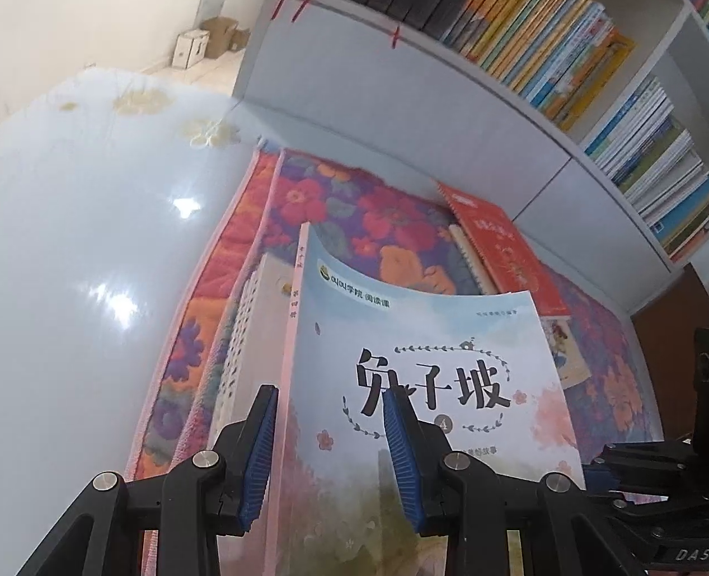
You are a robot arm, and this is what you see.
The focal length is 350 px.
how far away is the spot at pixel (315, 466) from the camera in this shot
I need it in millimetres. 114 millimetres
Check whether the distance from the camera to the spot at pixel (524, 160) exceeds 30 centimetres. Yes
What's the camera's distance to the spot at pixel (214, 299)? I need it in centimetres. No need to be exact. 22 centimetres
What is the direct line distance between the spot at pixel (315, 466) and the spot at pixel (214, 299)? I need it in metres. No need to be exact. 0.15 metres
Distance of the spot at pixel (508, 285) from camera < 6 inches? No
